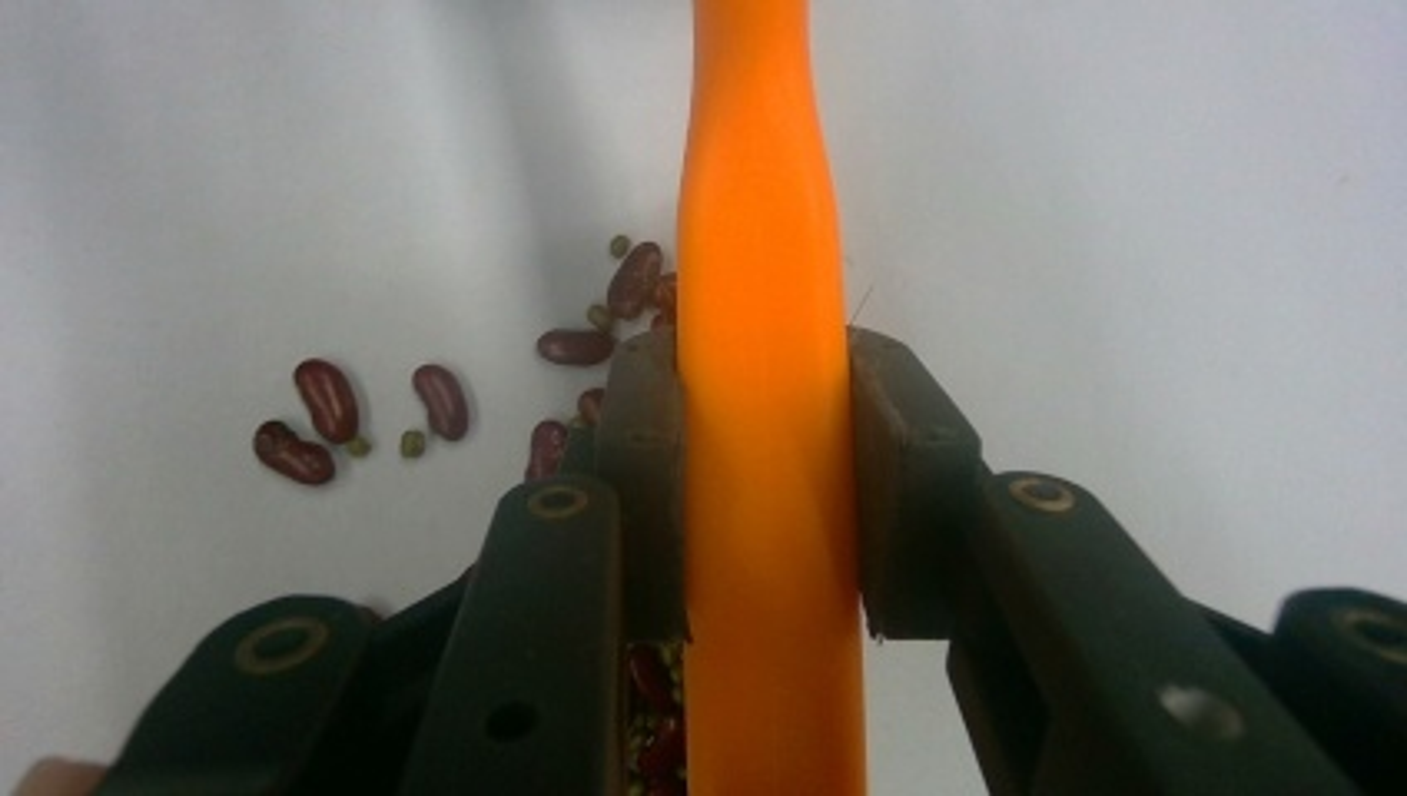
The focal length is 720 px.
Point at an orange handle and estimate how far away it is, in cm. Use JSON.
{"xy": [774, 684], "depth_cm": 7.9}
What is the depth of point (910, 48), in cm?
17.7
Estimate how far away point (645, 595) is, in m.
0.077
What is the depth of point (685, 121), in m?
0.162
